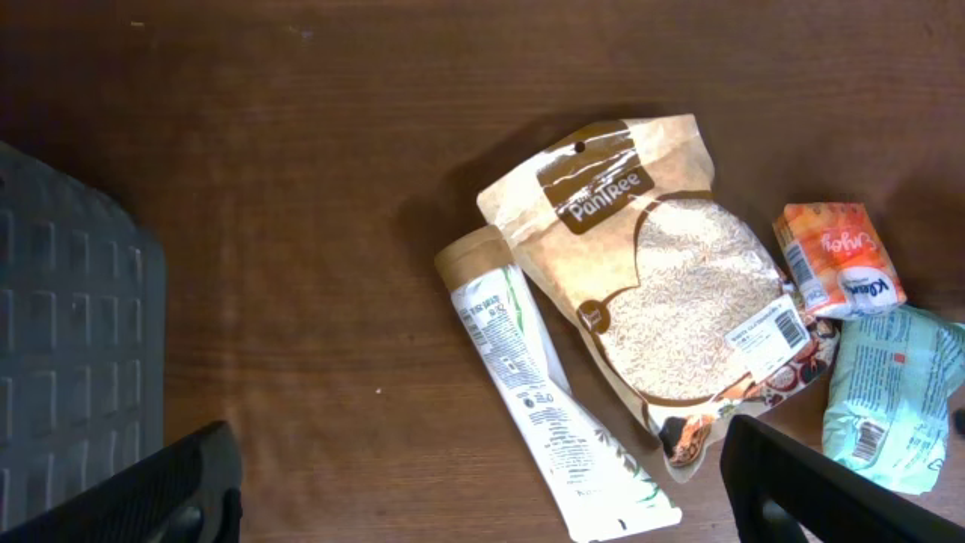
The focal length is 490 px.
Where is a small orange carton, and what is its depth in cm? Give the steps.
Pixel: (839, 263)
Opposite edges: (816, 203), (860, 315)
Span in the image = √((860 − 816)² + (315 − 203)²) = 120 px
Actual span ≈ 7.8 cm
Distance = focal length × actual span / span in the image = 490 × 7.8 / 120 = 31.9 cm
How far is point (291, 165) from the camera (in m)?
0.356
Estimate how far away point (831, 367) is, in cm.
33.9
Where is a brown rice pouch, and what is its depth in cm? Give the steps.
Pixel: (652, 266)
Opposite edges: (567, 137), (765, 409)
Span in the image = √((765 − 567)² + (409 − 137)²) = 336 px
Actual span ≈ 22.4 cm
Distance = focal length × actual span / span in the image = 490 × 22.4 / 336 = 32.7 cm
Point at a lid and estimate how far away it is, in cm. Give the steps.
Pixel: (477, 254)
Opposite edges: (438, 272), (503, 242)
Span in the image = √((503 − 438)² + (272 − 242)²) = 72 px
Actual span ≈ 4.5 cm
Distance = focal length × actual span / span in the image = 490 × 4.5 / 72 = 30.6 cm
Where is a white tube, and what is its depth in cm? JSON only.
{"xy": [611, 500], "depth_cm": 30.1}
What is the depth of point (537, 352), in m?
0.293
